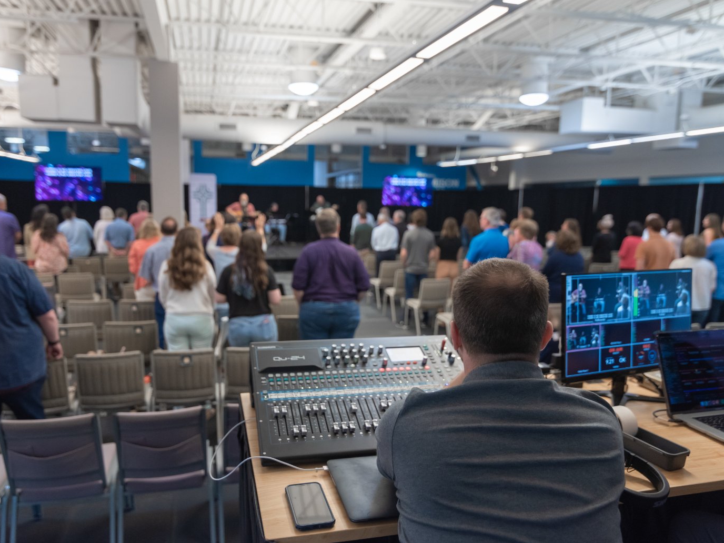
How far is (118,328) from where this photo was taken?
12.3ft

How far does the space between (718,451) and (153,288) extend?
13.0 feet

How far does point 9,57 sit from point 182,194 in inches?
109

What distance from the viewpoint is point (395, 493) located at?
1200mm

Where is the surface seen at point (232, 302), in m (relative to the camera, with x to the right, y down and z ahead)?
(-0.90, 0.22, 3.49)

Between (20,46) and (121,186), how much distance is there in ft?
28.0

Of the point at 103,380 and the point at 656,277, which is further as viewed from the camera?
the point at 103,380

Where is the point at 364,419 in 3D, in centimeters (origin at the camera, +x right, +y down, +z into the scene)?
(1, 43, 145)

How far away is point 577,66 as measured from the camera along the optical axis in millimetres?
8220

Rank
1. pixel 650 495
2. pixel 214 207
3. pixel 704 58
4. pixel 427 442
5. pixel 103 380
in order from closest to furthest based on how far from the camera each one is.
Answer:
pixel 427 442
pixel 650 495
pixel 103 380
pixel 704 58
pixel 214 207

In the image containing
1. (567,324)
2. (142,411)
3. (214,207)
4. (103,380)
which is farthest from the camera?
(214,207)

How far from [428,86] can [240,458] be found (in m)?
10.2

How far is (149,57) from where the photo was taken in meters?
6.81

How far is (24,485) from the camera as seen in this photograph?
84.2 inches

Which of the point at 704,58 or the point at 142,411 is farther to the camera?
the point at 704,58

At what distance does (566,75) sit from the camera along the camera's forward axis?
9.49m

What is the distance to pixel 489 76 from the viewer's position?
8.62m

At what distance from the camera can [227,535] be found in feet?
8.18

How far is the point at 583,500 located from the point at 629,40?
846 cm

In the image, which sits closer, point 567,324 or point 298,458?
point 298,458

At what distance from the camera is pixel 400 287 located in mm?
7104

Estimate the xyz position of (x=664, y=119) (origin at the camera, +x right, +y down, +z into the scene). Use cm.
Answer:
(597, -300, 1020)

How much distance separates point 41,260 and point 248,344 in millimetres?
3774
